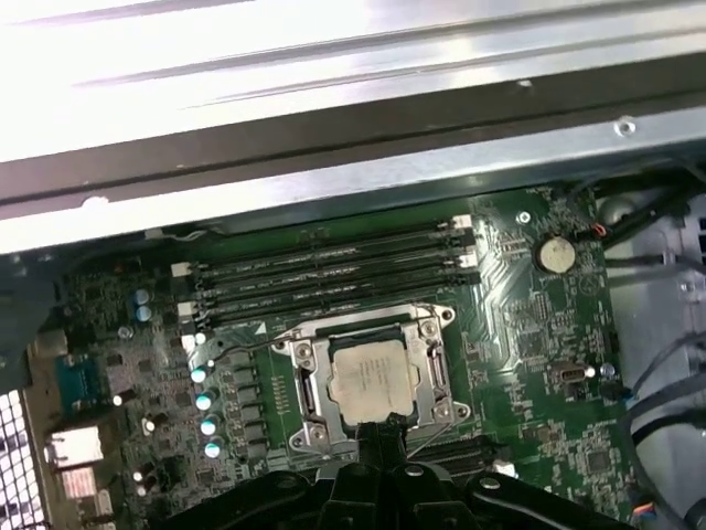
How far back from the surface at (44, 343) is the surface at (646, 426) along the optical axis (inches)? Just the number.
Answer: 1.8
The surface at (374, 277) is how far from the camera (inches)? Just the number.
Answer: 9.6
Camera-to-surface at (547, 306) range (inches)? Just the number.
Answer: 9.9
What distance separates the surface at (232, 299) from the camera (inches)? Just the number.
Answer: 9.5
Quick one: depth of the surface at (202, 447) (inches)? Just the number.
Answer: 9.6
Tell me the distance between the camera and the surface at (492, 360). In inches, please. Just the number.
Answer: 9.9
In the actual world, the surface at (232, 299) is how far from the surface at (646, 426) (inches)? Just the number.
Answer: 10.1
